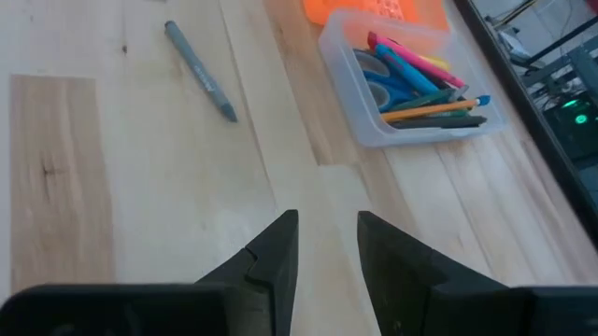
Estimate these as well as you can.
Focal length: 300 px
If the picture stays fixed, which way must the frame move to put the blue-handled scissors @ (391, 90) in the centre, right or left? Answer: right
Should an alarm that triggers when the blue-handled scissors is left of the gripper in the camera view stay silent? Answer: yes
